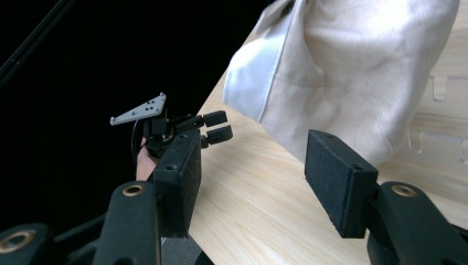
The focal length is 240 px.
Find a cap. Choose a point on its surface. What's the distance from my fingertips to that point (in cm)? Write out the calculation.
Where the fingertips would meet: at (252, 150), depth ≈ 11.2 cm
Cap: at (354, 72), depth ≈ 15.2 cm
Ahead = object depth - fingertip depth = 15.2 - 11.2 = 4.0 cm
Right of the fingertips ≈ 6.9 cm
Down from the fingertips ≈ -4.7 cm
Total distance = √(ahead² + right² + down²) = √(4.0² + 6.9² + (-4.7)²) = 9.3 cm
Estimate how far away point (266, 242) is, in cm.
33.0
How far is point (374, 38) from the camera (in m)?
0.136
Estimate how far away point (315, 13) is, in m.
0.149
